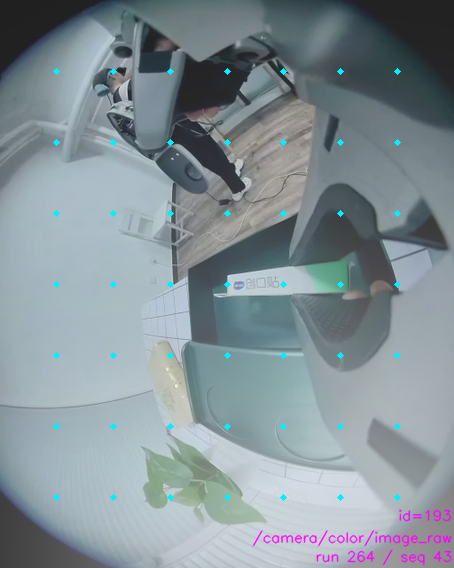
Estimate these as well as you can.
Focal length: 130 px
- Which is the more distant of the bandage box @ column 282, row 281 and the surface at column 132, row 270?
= surface at column 132, row 270
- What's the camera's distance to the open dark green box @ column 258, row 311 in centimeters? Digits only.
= 19.5
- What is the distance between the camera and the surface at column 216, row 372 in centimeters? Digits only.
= 14.8
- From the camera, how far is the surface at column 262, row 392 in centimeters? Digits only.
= 10.8
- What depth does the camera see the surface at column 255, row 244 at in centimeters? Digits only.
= 16.5
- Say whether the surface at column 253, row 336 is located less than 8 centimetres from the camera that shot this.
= No
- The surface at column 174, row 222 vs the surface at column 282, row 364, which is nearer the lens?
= surface at column 282, row 364
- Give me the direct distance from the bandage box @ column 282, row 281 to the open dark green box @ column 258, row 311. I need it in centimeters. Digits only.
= 10.2
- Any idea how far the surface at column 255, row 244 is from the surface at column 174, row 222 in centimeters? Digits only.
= 249.5
